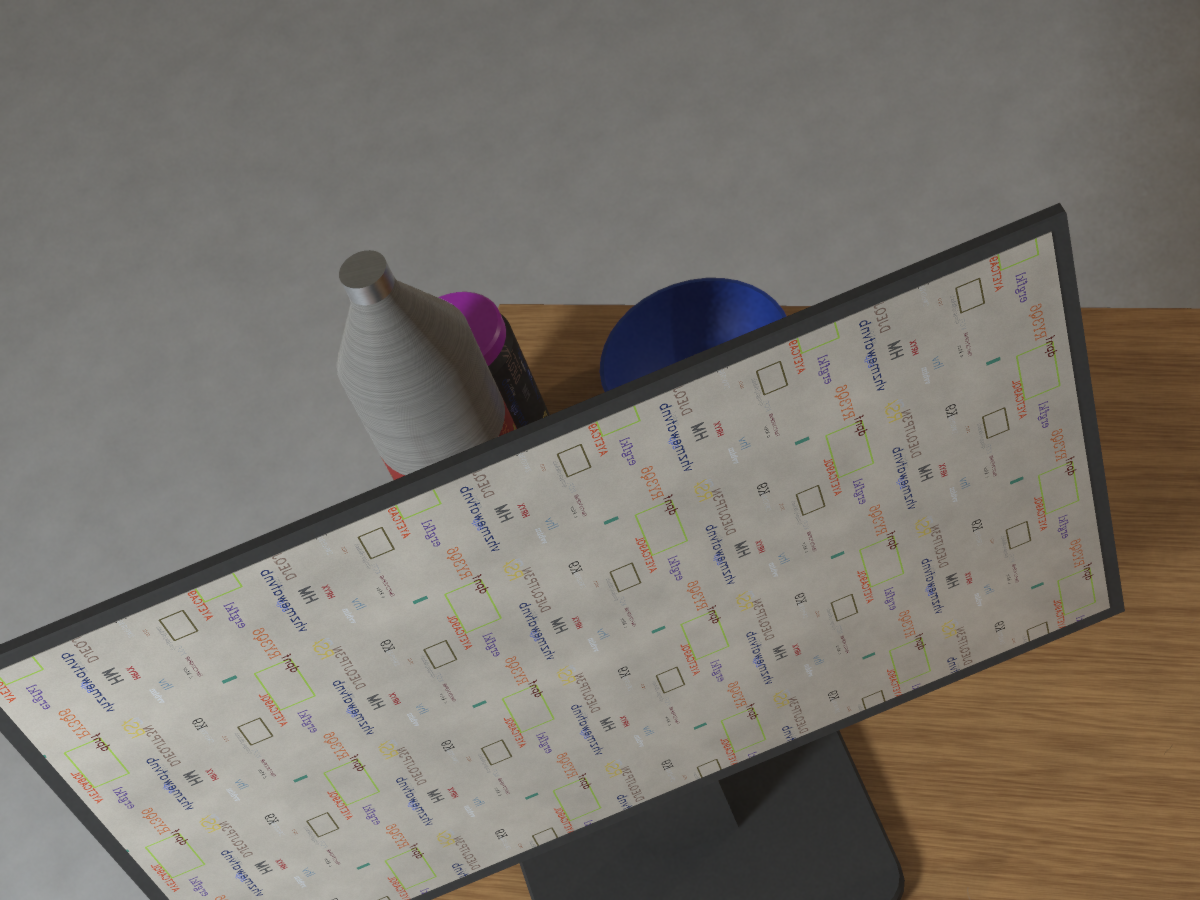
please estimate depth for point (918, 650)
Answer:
About 139 cm.
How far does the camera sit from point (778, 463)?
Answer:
About 122 cm.
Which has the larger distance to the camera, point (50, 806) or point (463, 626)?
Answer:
Point (50, 806).
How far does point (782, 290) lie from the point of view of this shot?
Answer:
About 256 cm.
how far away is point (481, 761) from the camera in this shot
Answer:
About 134 cm.
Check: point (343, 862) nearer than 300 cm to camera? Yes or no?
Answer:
Yes.
